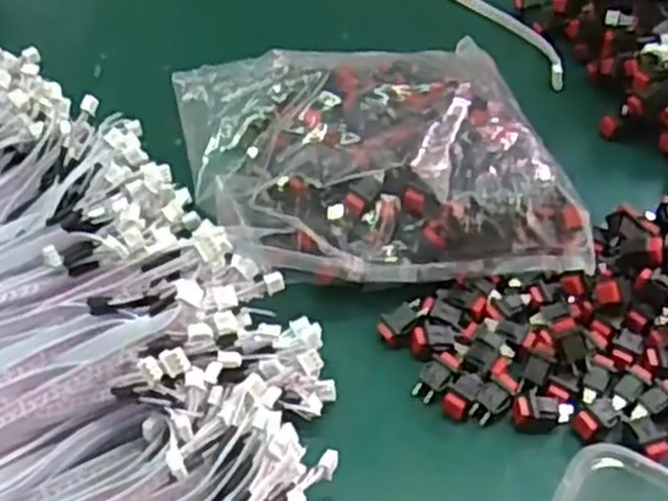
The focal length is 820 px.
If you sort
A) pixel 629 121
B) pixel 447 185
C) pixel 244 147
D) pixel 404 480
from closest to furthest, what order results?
pixel 404 480
pixel 447 185
pixel 244 147
pixel 629 121

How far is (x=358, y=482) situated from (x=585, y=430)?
0.341ft

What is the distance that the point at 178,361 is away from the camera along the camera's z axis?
1.026 ft

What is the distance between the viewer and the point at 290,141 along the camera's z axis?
1.389ft

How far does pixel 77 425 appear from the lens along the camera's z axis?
1.137ft

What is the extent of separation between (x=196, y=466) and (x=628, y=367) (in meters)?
0.202

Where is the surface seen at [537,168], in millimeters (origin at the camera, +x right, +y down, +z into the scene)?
(104, -42, 413)

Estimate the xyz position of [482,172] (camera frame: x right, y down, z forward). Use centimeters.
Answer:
(7.5, -3.9, 40.7)

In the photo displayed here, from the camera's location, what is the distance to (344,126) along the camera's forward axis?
425 mm

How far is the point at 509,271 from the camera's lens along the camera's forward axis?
16.14 inches

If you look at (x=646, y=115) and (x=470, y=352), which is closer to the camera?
(x=470, y=352)

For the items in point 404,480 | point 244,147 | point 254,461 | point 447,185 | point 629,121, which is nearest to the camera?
point 254,461

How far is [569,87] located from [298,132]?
0.667 feet

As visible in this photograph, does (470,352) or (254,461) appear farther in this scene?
(470,352)

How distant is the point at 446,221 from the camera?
39.9cm

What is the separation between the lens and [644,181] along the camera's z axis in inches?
18.69

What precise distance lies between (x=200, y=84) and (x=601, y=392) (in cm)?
28.5

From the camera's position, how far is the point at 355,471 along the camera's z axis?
0.350 metres

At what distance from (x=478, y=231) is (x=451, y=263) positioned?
0.071 feet

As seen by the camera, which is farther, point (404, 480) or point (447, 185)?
point (447, 185)

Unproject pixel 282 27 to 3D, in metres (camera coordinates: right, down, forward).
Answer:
(-0.036, -0.157, 0.576)

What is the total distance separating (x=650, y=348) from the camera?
0.387 meters

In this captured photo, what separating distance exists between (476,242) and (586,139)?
150 millimetres
